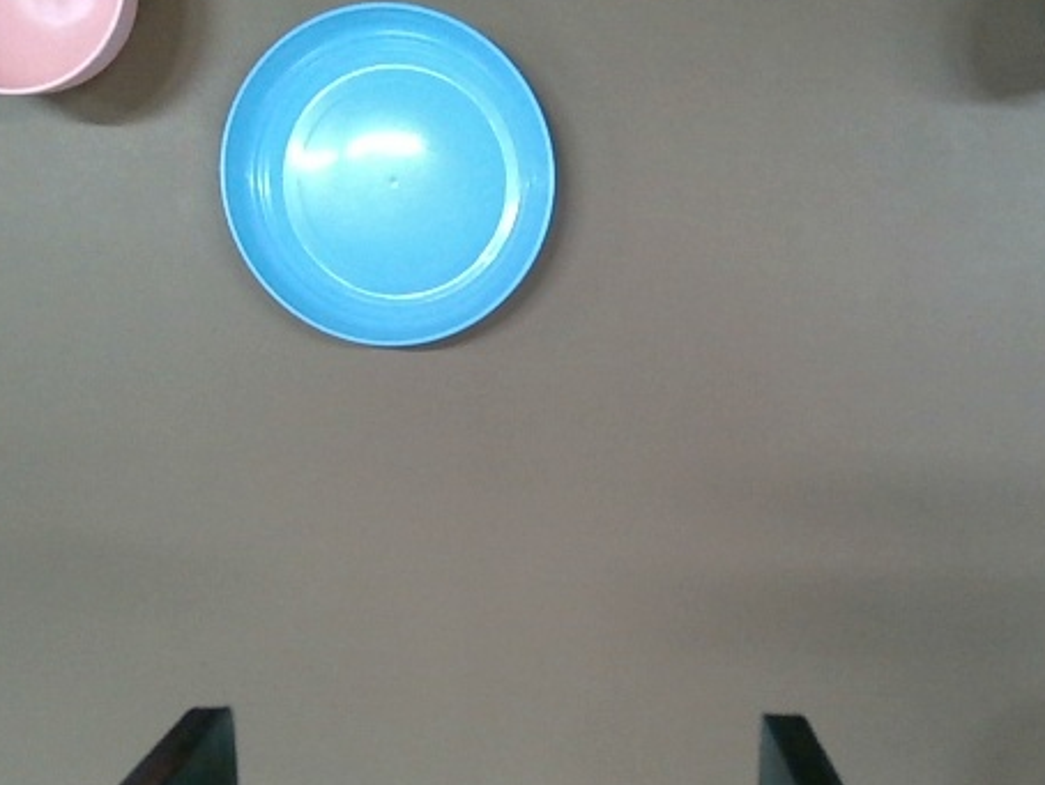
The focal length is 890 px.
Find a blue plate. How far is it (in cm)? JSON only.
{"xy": [387, 153], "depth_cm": 54.3}
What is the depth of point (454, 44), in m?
0.526
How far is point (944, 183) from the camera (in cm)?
54.9
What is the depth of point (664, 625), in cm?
59.5
